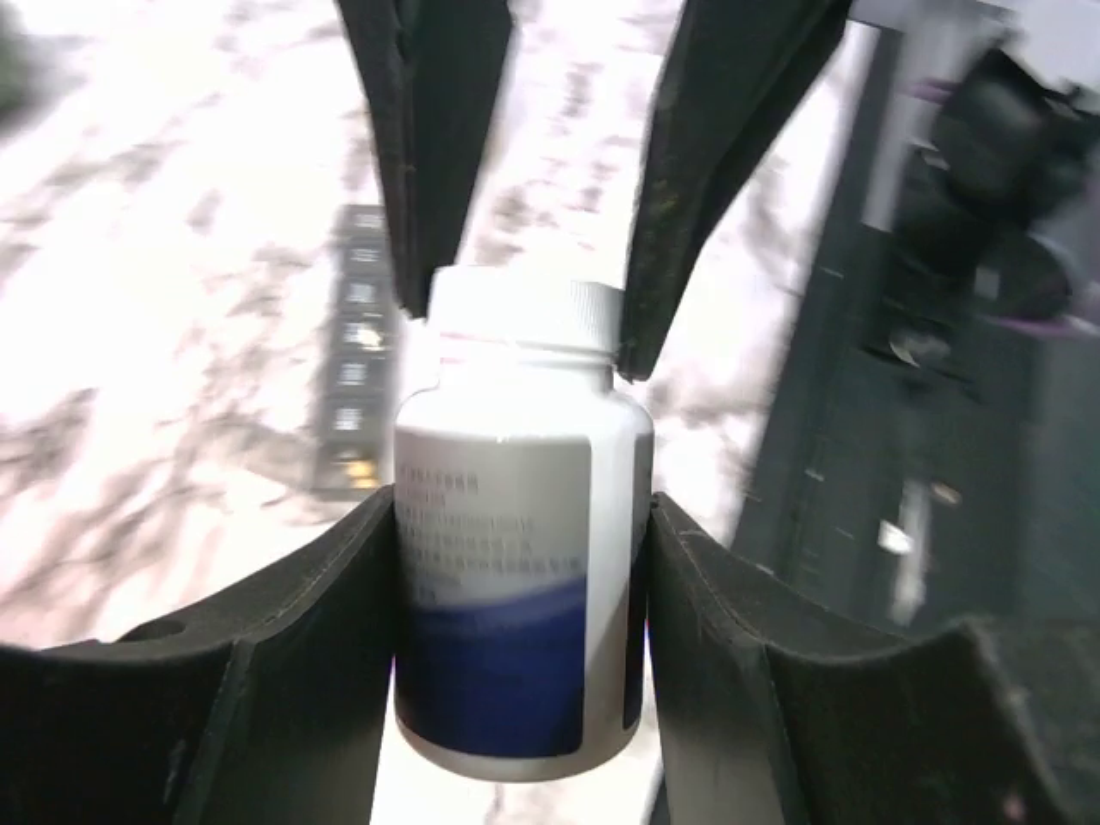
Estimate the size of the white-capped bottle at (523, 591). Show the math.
Physical span ≈ 8.7 cm
Edges: (523, 274), (523, 781)
Apparent span = 781 - 274 = 507 px
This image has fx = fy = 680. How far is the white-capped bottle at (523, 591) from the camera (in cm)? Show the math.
Distance from the camera = focal length × physical span / apparent span = 680 × 8.7 / 507 = 11.7 cm
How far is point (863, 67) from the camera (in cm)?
56.4
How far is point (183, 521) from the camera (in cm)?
36.4
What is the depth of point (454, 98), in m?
0.12
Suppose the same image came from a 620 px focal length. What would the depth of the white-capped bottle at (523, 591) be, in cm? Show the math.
Distance from the camera = focal length × physical span / apparent span = 620 × 8.7 / 507 = 10.6 cm
